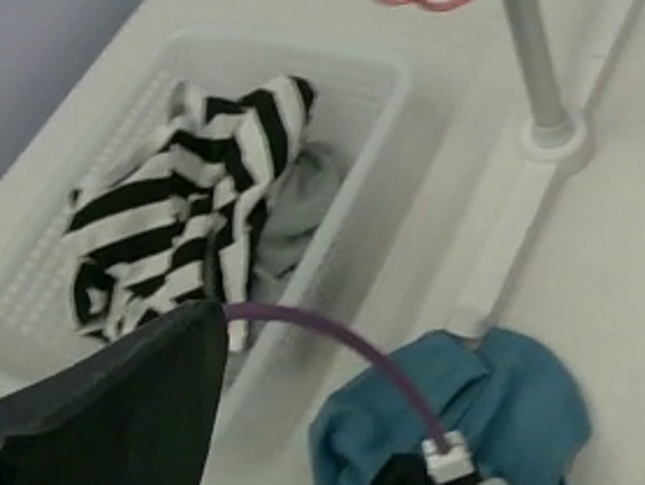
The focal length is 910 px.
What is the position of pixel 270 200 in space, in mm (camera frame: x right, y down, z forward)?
(-37, -32, 695)

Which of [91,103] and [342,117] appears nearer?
[342,117]

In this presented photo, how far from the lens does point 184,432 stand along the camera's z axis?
0.446 ft

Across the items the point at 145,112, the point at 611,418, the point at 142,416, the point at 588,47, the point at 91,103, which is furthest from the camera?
the point at 91,103

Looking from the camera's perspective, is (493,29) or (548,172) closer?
(548,172)

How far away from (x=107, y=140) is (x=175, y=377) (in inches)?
27.43

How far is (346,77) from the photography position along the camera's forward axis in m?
0.76

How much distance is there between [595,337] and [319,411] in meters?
0.20

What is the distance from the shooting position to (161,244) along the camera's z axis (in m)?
0.70

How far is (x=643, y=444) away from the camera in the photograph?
0.58 m

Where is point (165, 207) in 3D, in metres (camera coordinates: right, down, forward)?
(-0.113, -0.026, 0.704)

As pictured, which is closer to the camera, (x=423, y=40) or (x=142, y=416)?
(x=142, y=416)

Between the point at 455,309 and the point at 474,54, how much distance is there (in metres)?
0.28

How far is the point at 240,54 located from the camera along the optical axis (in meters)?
0.81

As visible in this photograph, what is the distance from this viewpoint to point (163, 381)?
127 mm

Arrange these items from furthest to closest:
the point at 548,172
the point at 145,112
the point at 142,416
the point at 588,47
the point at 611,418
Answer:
the point at 145,112, the point at 588,47, the point at 548,172, the point at 611,418, the point at 142,416

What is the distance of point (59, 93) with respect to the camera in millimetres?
1066

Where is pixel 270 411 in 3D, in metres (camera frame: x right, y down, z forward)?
(-0.037, 0.127, 0.711)

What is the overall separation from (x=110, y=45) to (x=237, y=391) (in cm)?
55.5

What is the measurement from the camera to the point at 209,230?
2.259 feet

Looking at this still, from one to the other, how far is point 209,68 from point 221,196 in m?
0.18

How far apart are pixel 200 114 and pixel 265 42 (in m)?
0.10

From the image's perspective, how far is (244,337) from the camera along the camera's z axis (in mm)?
668
